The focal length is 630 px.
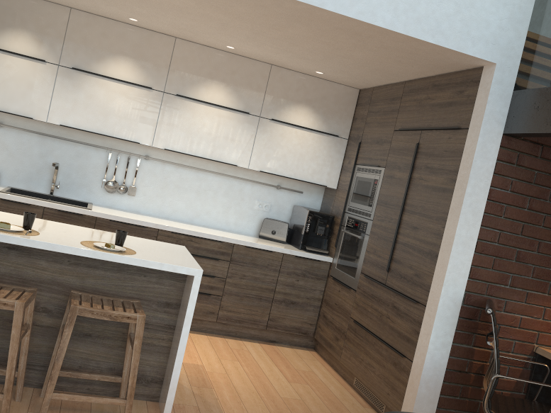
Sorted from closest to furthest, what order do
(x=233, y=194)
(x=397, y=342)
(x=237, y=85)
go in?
(x=397, y=342) < (x=237, y=85) < (x=233, y=194)

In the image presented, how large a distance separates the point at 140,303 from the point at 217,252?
1897 mm

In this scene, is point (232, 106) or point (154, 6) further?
point (232, 106)

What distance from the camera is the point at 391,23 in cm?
358

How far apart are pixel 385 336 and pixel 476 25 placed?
2139mm

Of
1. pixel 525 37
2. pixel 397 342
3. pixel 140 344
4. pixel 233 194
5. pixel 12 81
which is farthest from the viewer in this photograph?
pixel 233 194

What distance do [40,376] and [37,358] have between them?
11cm

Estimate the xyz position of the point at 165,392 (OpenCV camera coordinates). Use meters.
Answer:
(-0.62, 1.04, 3.53)

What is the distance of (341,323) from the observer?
202 inches

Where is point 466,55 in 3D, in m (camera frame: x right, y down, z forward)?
(1.14, -0.91, 3.76)

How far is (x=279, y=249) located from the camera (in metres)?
5.44

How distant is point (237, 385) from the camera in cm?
428

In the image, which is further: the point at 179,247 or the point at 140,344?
the point at 179,247

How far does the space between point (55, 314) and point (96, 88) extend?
7.64 feet

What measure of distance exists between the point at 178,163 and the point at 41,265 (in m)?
2.39

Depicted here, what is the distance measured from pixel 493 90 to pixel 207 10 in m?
1.89

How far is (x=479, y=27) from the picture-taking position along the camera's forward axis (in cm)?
373

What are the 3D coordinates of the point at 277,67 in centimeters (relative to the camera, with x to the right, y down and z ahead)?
(2, -123, 555)

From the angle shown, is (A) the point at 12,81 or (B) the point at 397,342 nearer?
(B) the point at 397,342

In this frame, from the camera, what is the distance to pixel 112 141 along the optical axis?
5.55 metres

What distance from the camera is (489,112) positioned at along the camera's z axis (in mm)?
3806

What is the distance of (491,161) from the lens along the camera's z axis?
3.84m

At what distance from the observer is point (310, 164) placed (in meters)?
5.73
